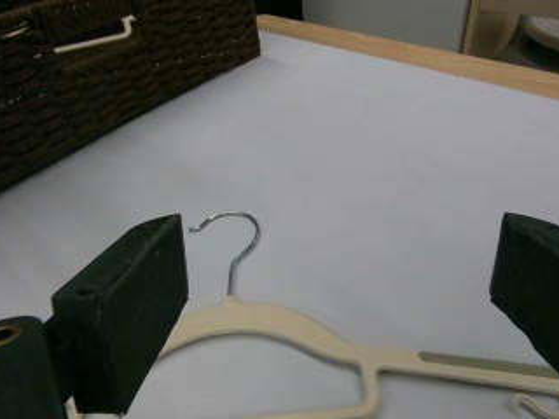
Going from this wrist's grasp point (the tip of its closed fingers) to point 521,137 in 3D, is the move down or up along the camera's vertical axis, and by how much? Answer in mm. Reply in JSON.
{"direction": "up", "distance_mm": 67}

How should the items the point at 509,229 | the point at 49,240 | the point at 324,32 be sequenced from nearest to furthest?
the point at 509,229
the point at 49,240
the point at 324,32

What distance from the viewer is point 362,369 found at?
18.9cm

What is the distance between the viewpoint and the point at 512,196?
0.26m

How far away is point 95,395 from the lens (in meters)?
0.07

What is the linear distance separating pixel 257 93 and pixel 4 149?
235mm

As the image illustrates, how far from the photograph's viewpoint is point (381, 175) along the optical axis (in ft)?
0.96

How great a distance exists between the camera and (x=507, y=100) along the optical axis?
34.0cm

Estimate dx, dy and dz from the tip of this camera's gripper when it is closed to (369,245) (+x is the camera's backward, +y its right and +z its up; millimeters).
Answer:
(-135, 43, -17)

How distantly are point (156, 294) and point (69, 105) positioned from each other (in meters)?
0.34

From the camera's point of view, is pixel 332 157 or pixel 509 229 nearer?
pixel 509 229

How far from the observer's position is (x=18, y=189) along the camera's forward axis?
348 millimetres

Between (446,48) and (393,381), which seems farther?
(446,48)

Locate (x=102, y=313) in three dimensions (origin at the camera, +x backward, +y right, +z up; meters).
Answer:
(-0.065, -0.029, -0.017)

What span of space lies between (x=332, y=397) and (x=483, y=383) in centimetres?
7.3

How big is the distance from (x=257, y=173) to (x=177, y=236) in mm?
227

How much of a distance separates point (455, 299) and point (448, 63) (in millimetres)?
340

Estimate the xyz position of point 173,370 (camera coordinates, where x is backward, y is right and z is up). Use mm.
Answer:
(-207, -56, -87)

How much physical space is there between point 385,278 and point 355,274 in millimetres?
18

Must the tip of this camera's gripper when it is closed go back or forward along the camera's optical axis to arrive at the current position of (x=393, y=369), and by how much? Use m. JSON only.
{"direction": "forward", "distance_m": 0.075}

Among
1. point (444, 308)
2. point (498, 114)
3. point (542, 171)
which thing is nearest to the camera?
point (444, 308)

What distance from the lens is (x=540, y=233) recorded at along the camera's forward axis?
3.12 inches

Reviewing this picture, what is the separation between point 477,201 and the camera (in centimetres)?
25.9

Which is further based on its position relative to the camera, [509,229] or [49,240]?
[49,240]

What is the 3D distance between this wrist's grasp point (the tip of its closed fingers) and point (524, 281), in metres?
0.05

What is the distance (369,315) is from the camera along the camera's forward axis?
0.21 meters

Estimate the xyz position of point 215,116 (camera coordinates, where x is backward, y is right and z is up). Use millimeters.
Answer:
(-393, -64, 96)
